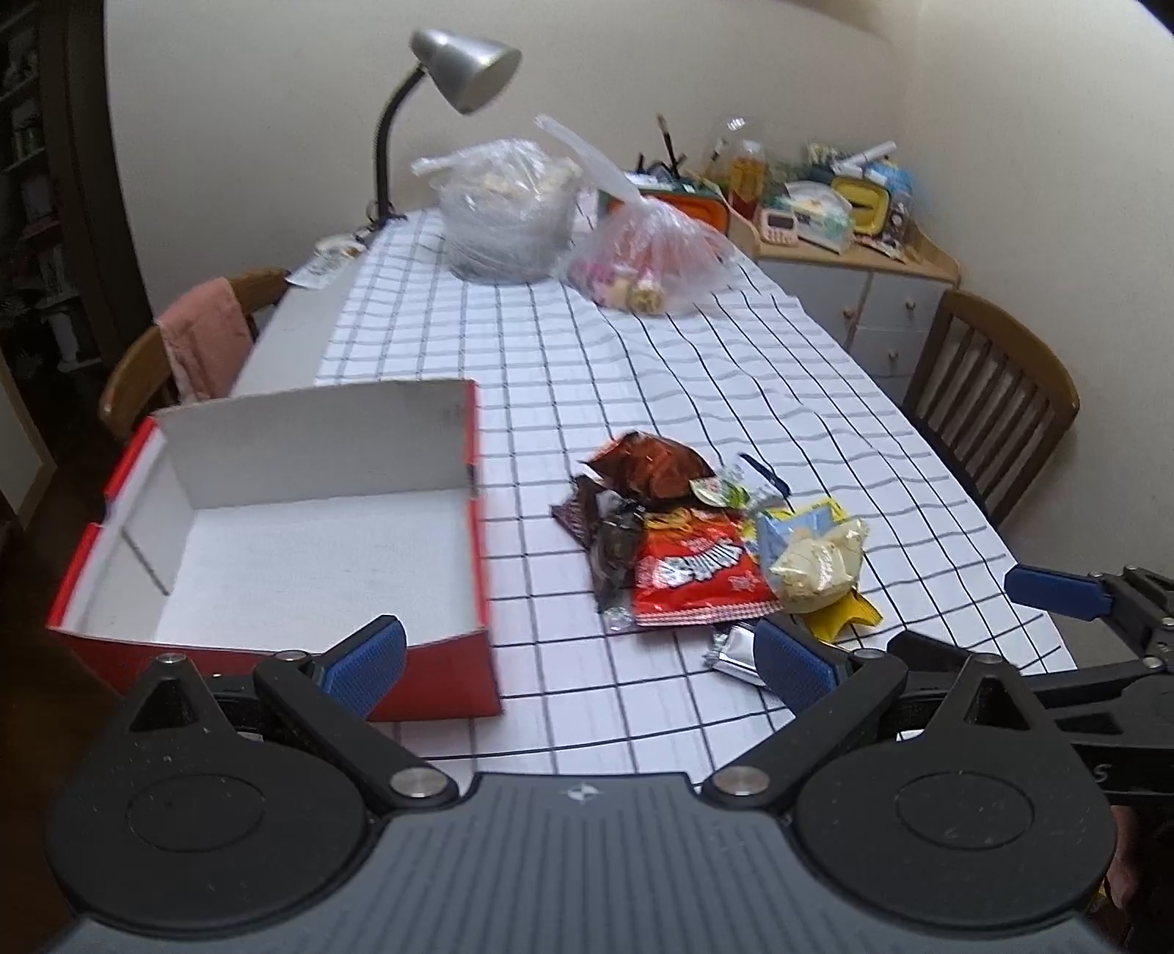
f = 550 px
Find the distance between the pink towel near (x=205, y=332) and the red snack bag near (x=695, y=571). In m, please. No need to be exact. 0.80
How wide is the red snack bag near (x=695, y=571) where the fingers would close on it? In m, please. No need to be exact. 0.08
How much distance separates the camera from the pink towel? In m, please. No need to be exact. 0.69
